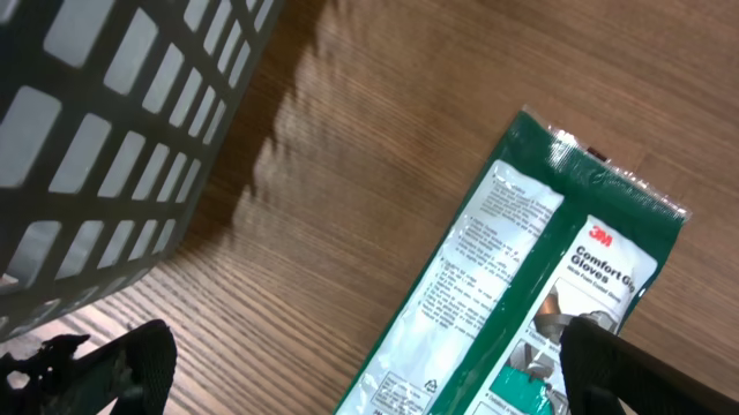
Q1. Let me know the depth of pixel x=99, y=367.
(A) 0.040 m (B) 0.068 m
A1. (B) 0.068 m

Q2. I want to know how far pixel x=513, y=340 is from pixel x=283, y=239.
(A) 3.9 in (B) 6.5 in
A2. (B) 6.5 in

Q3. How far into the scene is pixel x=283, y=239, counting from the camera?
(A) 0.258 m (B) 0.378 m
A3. (A) 0.258 m

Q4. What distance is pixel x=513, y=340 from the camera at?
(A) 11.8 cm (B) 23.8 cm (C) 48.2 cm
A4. (B) 23.8 cm

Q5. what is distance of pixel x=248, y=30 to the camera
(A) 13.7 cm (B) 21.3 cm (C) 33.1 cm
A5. (B) 21.3 cm

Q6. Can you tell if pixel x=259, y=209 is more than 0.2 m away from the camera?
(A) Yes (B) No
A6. (A) Yes

